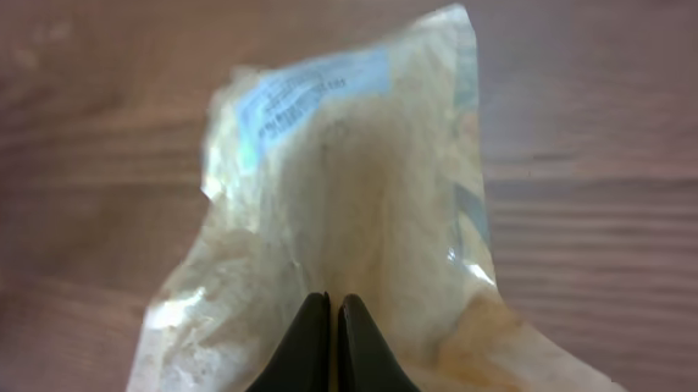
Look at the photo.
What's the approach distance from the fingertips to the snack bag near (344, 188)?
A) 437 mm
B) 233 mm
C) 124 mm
C

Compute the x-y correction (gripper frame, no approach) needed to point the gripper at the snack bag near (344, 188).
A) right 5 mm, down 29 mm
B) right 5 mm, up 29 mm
A

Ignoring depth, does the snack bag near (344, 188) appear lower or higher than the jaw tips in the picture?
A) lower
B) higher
B

